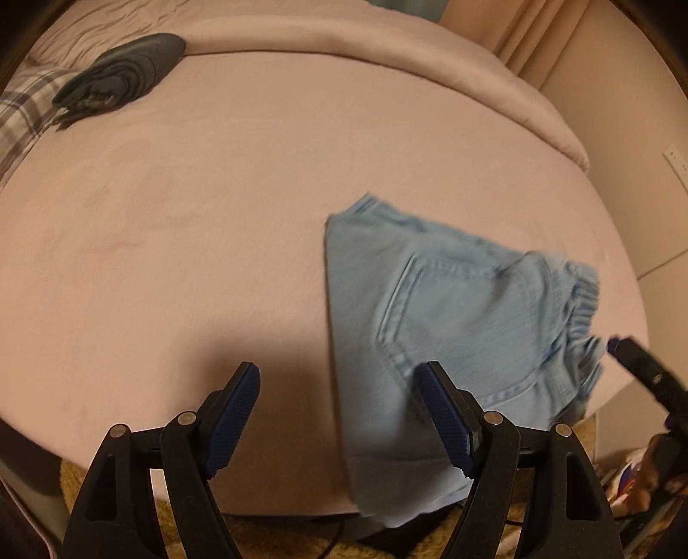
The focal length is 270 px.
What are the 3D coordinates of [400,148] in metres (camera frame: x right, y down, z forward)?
(0.061, -0.155, 0.257)

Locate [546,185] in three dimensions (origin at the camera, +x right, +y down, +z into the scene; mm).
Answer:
(341, -179, 333)

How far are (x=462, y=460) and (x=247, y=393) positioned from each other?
8.2 centimetres

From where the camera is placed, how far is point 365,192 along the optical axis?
0.21 meters

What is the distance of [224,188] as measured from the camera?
0.597ft

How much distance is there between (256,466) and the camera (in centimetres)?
11.9

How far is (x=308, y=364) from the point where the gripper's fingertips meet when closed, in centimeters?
2.9

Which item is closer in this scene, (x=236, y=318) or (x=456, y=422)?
(x=456, y=422)

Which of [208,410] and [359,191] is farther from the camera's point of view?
[359,191]

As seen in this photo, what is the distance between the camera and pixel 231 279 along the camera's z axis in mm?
158

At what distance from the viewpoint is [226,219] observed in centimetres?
17.3

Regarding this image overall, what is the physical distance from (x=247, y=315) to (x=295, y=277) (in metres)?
0.04

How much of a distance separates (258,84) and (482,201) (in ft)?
1.02

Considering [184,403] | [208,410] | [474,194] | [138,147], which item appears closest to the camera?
[208,410]

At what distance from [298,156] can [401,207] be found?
102mm

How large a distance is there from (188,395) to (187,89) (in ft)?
1.16

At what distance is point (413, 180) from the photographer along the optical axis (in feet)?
0.78

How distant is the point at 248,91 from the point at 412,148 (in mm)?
211

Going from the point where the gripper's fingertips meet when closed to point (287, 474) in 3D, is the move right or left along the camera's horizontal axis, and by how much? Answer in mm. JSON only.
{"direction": "left", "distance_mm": 32}

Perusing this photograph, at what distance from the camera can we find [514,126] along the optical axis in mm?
430

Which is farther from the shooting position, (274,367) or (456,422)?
(274,367)

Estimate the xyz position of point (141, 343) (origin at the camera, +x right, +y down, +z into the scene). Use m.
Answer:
(-0.122, 0.031, 0.125)

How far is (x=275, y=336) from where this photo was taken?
0.15 meters

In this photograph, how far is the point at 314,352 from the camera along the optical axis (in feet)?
0.50

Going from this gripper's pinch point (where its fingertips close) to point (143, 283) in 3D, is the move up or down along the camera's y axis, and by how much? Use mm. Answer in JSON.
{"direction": "up", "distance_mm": 40}

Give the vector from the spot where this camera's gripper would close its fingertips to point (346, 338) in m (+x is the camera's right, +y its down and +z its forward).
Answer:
(0.001, -0.009, 0.014)

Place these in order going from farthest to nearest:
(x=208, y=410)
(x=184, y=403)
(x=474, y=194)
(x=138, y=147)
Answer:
(x=474, y=194), (x=138, y=147), (x=184, y=403), (x=208, y=410)
